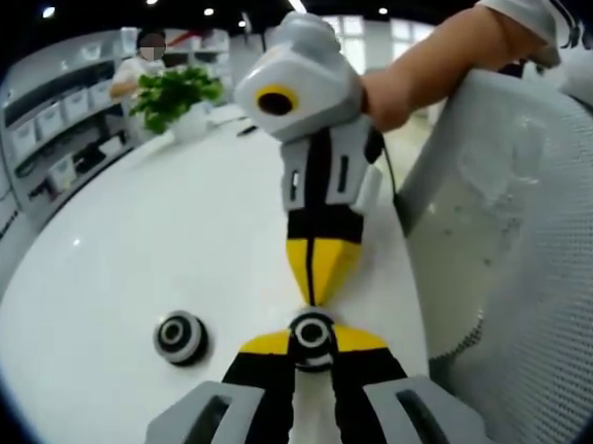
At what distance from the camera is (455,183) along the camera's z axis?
17.5cm

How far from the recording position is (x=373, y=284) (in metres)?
0.161

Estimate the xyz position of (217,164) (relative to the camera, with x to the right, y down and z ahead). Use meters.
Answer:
(-0.166, -0.121, 0.427)

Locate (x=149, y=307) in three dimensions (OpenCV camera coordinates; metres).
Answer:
(-0.142, 0.079, 0.163)

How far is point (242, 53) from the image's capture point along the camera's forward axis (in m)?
3.396

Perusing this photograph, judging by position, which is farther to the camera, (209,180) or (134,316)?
(209,180)

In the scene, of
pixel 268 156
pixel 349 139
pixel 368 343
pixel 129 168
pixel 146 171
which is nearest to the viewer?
pixel 368 343

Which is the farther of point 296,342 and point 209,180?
point 209,180

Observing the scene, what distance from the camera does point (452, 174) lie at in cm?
18.0

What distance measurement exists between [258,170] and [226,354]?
0.296 m

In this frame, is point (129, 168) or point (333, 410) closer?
point (333, 410)

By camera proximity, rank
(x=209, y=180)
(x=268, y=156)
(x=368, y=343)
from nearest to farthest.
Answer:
(x=368, y=343) < (x=209, y=180) < (x=268, y=156)

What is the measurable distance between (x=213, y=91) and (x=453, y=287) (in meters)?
0.802

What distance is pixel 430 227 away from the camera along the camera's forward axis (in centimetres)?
20.1

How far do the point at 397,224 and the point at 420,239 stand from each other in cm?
3.3

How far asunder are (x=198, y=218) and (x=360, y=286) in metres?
0.216

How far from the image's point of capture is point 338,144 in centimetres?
14.0

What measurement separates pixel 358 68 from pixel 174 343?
4888 mm

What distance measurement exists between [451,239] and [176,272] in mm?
271

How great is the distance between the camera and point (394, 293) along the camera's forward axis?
0.495 feet

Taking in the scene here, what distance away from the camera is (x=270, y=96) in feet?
0.390

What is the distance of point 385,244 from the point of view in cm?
19.3

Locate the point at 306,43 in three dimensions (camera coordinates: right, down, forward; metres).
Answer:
(0.004, -0.110, 0.102)
